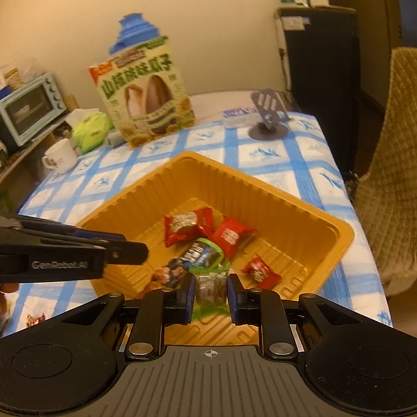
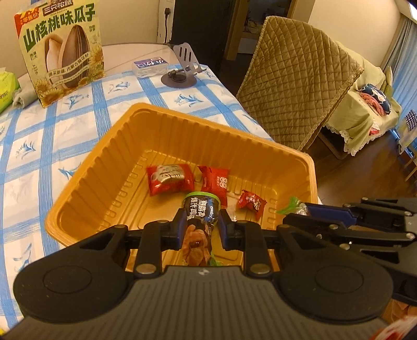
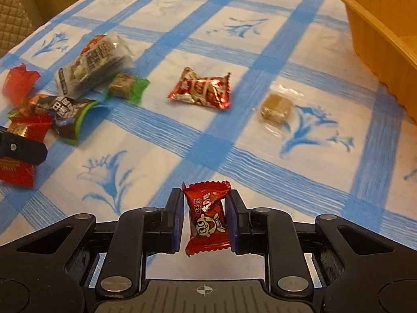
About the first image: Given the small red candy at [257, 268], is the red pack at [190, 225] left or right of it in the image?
left
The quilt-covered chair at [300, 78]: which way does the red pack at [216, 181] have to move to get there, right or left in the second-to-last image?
right
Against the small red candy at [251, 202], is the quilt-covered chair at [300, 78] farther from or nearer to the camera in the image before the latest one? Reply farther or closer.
farther
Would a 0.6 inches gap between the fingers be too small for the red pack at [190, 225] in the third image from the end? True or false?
true
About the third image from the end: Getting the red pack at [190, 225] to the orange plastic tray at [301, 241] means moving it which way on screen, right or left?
right
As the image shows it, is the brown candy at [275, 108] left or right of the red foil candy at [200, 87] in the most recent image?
right
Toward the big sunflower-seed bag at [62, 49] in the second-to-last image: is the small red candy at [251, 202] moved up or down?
up
